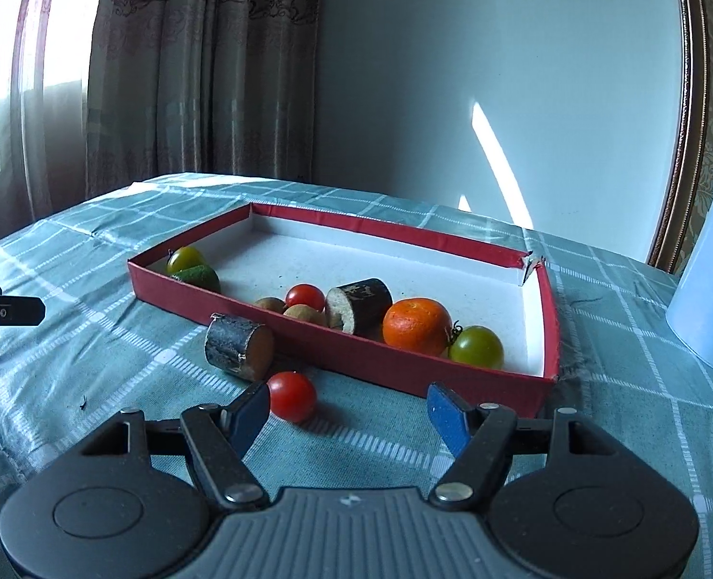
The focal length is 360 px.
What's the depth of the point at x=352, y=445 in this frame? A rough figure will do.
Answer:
Close to 17 centimetres.
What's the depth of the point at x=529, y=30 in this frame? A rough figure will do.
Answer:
Close to 73 centimetres.
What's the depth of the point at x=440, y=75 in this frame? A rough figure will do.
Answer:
Close to 94 centimetres.
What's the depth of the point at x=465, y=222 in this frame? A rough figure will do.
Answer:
Close to 52 centimetres.
